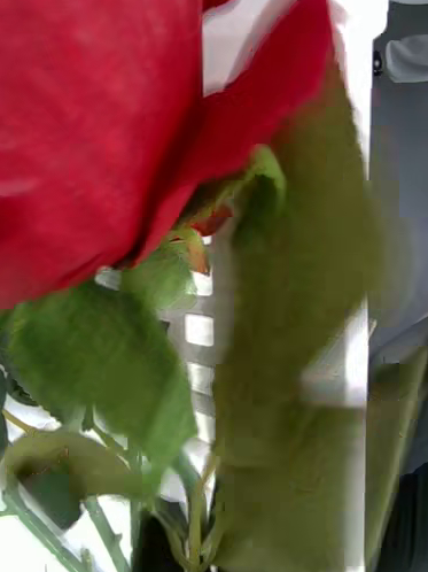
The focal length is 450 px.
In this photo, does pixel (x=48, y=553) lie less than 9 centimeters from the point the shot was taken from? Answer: nope
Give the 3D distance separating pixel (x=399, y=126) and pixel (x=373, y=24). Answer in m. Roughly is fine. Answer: It's about 1.72 meters.
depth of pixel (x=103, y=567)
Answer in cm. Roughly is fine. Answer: 23 centimeters.
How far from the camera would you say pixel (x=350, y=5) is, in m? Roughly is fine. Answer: I'd estimate 0.15 meters.
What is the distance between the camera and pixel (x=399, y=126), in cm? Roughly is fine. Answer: I'd estimate 169 centimeters.
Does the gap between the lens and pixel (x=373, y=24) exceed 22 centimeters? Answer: nope
